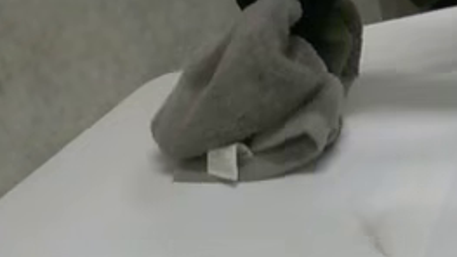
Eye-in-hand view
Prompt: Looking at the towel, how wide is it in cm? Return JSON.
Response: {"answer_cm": 12.3}

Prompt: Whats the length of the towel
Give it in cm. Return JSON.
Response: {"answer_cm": 21.2}

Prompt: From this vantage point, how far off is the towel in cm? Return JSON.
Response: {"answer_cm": 54.0}

